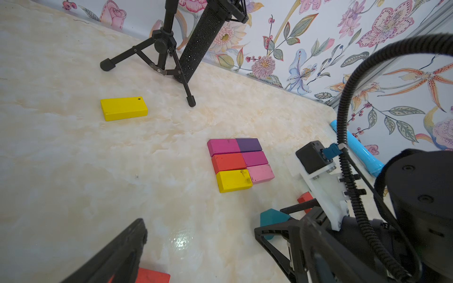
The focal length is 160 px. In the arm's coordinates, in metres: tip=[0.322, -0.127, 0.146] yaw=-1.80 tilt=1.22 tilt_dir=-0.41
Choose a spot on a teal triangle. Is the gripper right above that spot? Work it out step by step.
Teal triangle: at (271, 217)
Spot straight below the gripper: (173, 255)
Error right in the picture ≈ 0.129 m
Error up in the picture ≈ 0.046 m
Picture right, in the arm's axes = (cos(yaw), sin(yaw)) = (cos(-1.80), sin(-1.80)) = (-0.227, -0.974)
Picture up, in the arm's axes = (-sin(yaw), cos(yaw)) = (0.974, -0.227)
Move = error right × picture right + error up × picture up = 0.129 × (-0.227, -0.974) + 0.046 × (0.974, -0.227) = (0.016, -0.136) m
New position = tip + move = (0.322, -0.127) + (0.016, -0.136) = (0.338, -0.263) m
Distance to move = √(0.016² + (-0.136)²) = 0.137 m
Lined up (within 0.02 m)? 0.137 ≥ 0.02, so no
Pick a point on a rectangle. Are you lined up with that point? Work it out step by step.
Rectangle: at (255, 158)
Spot straight below the gripper: (173, 255)
Error right in the picture ≈ 0.128 m
Error up in the picture ≈ 0.154 m
Picture right, in the arm's axes = (cos(yaw), sin(yaw)) = (cos(-1.80), sin(-1.80)) = (-0.227, -0.974)
Picture up, in the arm's axes = (-sin(yaw), cos(yaw)) = (0.974, -0.227)
Move = error right × picture right + error up × picture up = 0.128 × (-0.227, -0.974) + 0.154 × (0.974, -0.227) = (0.121, -0.160) m
New position = tip + move = (0.322, -0.127) + (0.121, -0.160) = (0.443, -0.287) m
Distance to move = √(0.121² + (-0.160)²) = 0.201 m
Lined up (within 0.02 m)? 0.201 ≥ 0.02, so no
